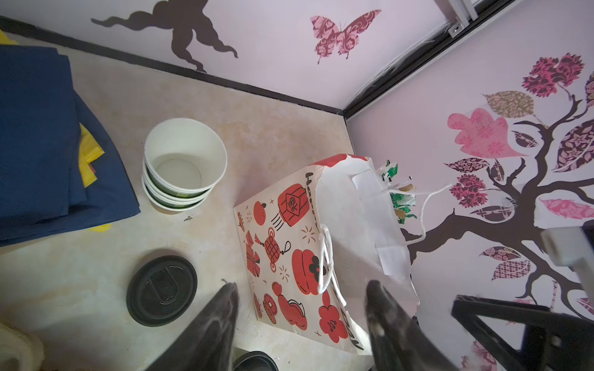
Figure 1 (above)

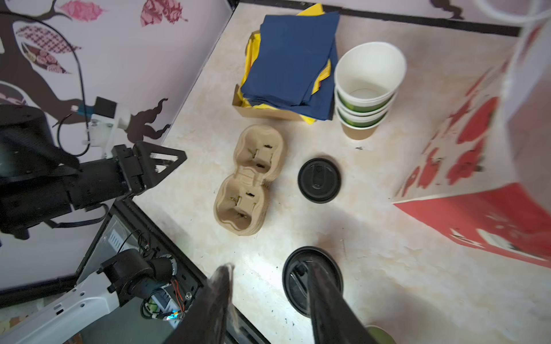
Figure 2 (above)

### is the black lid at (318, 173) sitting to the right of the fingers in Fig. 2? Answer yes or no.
Yes

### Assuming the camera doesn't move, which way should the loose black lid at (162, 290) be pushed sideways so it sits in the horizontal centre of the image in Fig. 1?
Right

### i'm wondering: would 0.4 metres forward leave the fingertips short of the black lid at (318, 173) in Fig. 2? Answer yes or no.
No

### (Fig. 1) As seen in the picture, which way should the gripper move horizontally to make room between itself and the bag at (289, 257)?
Right

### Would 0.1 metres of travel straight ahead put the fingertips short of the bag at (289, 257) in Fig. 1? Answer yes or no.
Yes

